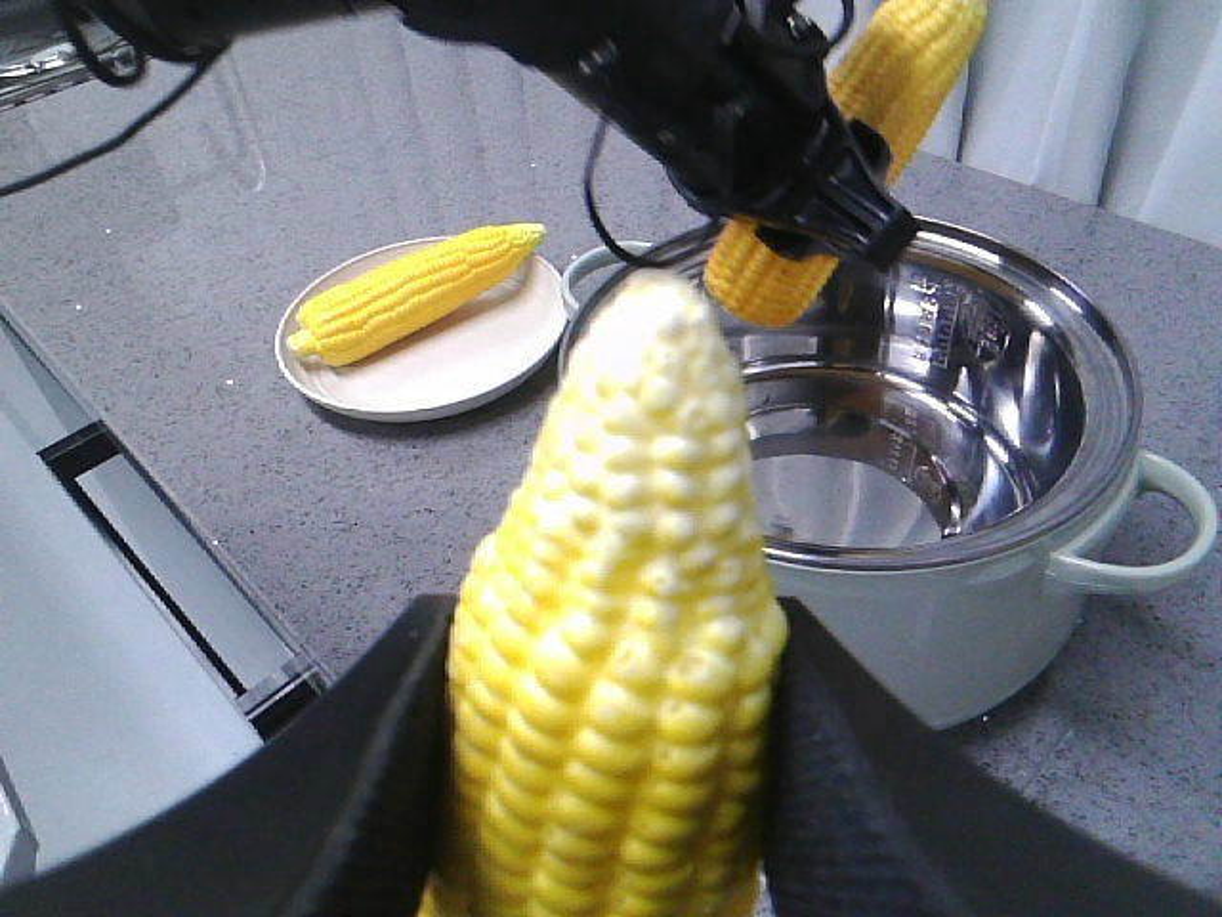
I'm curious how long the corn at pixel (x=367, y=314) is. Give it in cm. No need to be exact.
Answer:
19 cm.
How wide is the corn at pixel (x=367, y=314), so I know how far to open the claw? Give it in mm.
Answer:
50 mm.
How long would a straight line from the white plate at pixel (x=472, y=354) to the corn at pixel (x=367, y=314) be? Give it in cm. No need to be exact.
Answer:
7 cm.
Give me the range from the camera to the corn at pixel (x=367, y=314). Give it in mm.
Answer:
624 mm.
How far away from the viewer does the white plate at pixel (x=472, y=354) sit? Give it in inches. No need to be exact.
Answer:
25 in.
